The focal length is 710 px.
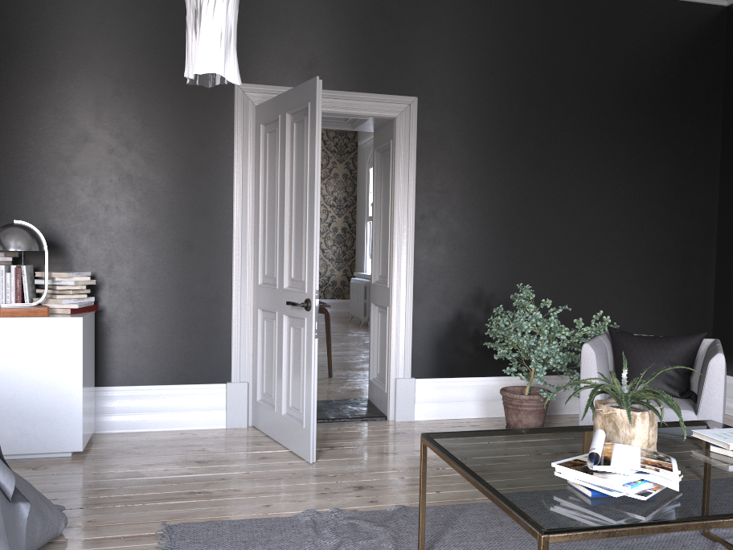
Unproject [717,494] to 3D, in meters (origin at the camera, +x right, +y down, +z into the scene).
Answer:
(1.13, 0.71, 2.27)

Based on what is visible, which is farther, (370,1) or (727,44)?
(727,44)

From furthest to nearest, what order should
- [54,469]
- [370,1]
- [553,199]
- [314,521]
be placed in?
[553,199]
[370,1]
[54,469]
[314,521]

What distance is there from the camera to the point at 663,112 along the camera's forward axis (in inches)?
239

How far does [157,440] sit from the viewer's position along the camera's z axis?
16.1ft

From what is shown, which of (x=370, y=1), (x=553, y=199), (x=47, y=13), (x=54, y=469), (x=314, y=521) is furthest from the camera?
(x=553, y=199)

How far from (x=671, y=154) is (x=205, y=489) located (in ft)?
15.4

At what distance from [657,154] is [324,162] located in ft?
30.1

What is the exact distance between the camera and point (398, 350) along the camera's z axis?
5.59 m

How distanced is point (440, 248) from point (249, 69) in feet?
6.46

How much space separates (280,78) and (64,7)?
5.00 ft

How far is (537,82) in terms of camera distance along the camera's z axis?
19.0ft

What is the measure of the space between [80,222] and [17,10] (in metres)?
1.47

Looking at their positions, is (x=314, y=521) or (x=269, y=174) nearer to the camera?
(x=314, y=521)

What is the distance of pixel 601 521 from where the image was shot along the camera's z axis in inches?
79.8

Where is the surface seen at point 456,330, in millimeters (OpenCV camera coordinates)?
(727, 443, 5710)

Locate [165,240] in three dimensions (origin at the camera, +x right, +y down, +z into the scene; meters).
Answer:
(-1.44, -0.25, 5.16)

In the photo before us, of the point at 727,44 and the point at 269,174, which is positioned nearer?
the point at 269,174

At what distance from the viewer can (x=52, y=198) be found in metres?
4.98

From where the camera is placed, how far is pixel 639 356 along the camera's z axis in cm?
447

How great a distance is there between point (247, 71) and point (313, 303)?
6.41ft

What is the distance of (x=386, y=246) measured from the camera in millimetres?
5891

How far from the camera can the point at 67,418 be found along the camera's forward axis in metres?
4.43
